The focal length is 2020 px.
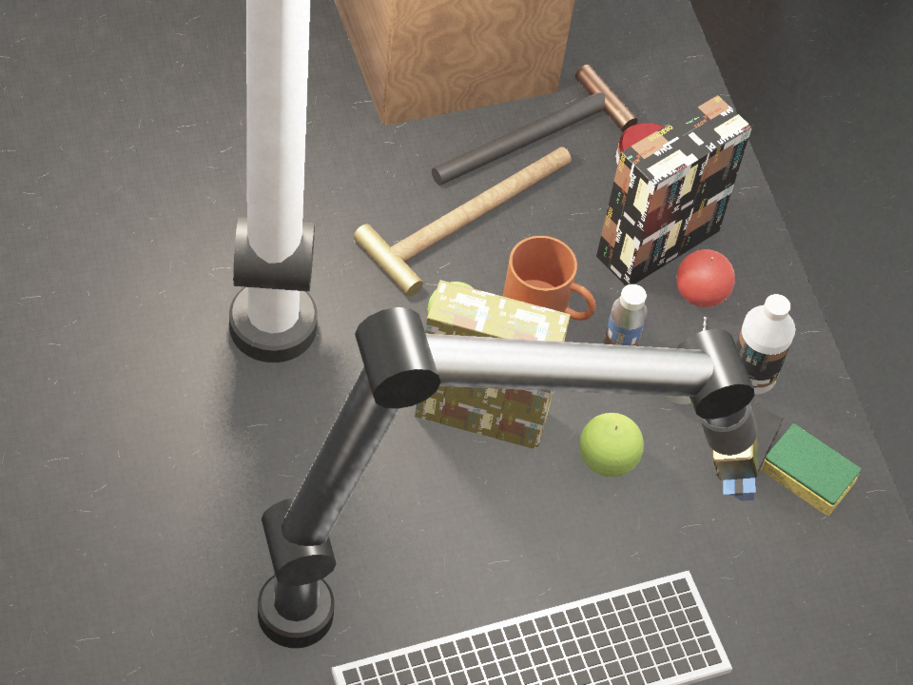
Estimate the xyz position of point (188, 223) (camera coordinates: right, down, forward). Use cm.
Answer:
(-34.3, -15.3, 258.9)

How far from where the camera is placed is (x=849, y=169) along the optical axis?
3950 millimetres

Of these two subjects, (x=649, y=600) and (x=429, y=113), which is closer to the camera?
(x=649, y=600)

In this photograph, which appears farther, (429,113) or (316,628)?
(429,113)

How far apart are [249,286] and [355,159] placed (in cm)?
36.3

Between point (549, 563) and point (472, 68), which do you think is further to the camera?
point (472, 68)

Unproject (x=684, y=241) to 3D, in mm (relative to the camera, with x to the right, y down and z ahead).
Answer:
(293, -130, 2599)

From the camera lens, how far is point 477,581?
233.4 centimetres

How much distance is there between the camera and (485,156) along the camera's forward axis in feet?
8.742

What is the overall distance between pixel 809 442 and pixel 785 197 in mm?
1524

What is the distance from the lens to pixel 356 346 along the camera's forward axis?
250.3 cm

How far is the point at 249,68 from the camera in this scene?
208.4 centimetres

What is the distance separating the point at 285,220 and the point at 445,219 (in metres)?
0.363

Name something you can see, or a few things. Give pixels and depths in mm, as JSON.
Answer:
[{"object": "bottle", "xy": [766, 342], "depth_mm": 2426}, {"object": "sponge", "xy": [810, 469], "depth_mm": 2420}]

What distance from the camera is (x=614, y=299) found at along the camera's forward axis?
8.458 ft

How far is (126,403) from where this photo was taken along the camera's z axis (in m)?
2.429

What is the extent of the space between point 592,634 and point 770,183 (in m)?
1.801

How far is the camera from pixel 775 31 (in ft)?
13.591
